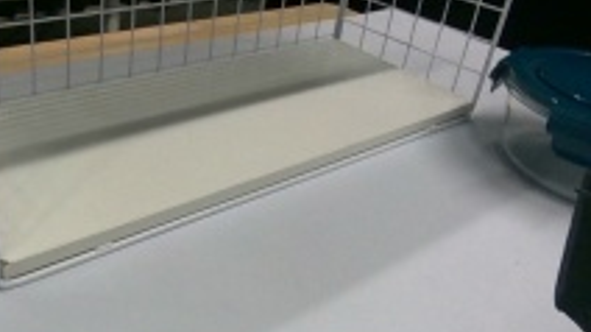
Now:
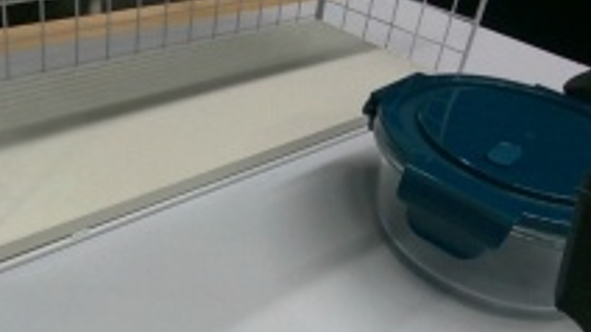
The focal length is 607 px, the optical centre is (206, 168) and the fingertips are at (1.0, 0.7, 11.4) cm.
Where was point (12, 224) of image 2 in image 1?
[39, 236]
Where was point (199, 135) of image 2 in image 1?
[221, 151]
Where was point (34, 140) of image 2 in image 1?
[60, 155]
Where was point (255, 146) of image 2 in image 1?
[276, 163]
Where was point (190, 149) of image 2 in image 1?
[213, 165]
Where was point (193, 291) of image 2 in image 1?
[217, 303]
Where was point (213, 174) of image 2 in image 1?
[236, 189]
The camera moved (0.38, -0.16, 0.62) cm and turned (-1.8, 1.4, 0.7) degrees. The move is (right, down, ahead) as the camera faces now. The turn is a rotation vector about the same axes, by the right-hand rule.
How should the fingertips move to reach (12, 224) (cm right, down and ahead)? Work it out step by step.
Same point in image 1: (39, 236)
Lens distortion: small
Corrected for the turn = (39, 236) rotated by (1.8, -1.4, -0.7) degrees = (24, 219)
Parallax in x = 24 - 12 = 12 px
Pixels from centre = 24 - 206 = -182 px
Depth = (focal length · move right - pixels from centre · move ahead) / parallax = (607 · 0.38 - (-182) · 0.62) / 12 = (230.66 - (-112.84)) / 12 = 343.5 / 12 = 28.6 cm
Right of the camera = (x - centre x) · depth / focal length = (12 - 206) · 28.6 / 607 = -9.1 cm
Down from the camera = (y - centre y) · depth / focal length = (224 - 168) · 28.6 / 607 = 2.6 cm
From the fingertips = (right, down, depth) - fingertips = (-9.1, 2.6, 28.6) - (1.0, 0.7, 11.4) = (-10.1, 1.9, 17.2) cm
Between the fingers? no
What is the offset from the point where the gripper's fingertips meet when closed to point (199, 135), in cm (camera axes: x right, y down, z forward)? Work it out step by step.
Same point in image 1: (221, 151)
Lens distortion: small
Corrected for the turn = (221, 151) rotated by (1.8, -1.4, -0.7) degrees = (206, 132)
Parallax in x = 206 - 199 = 7 px, too small to triangulate
Depth by eye ≈ 37.5 cm
Right of the camera = (x - centre x) · depth / focal length = (199 - 206) · 37.5 / 607 = -0.4 cm
Down from the camera = (y - centre y) · depth / focal length = (135 - 168) · 37.5 / 607 = -2.0 cm
From the fingertips = (right, down, depth) - fingertips = (-0.4, -2.0, 37.5) - (1.0, 0.7, 11.4) = (-1.4, -2.7, 26.1) cm
Between the fingers? no
